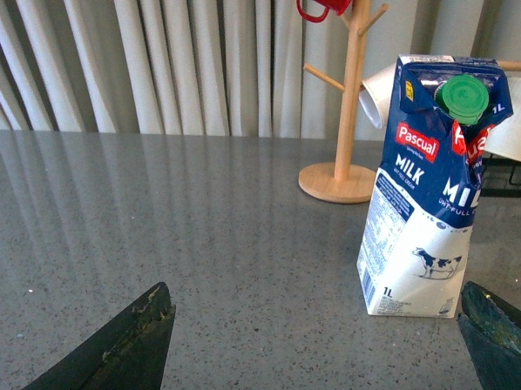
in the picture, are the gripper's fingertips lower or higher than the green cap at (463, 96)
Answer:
Lower
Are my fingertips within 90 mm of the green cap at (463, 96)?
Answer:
No
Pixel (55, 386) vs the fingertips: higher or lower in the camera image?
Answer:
Lower
